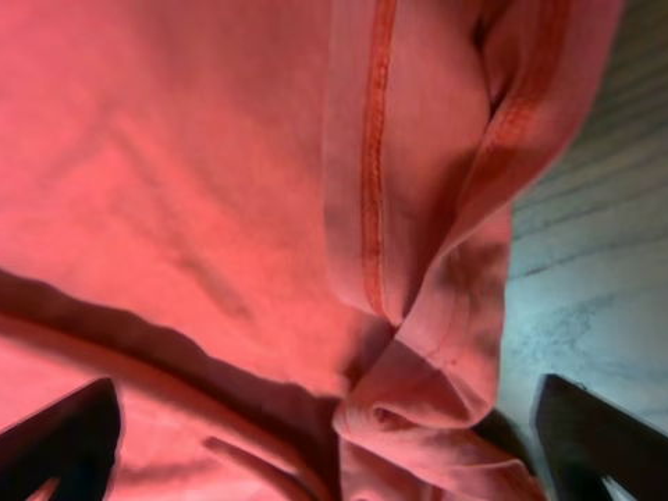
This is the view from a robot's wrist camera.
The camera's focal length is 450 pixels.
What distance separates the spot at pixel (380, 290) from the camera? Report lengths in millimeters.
149
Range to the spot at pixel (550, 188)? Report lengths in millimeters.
138
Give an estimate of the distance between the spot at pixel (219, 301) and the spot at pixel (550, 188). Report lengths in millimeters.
128
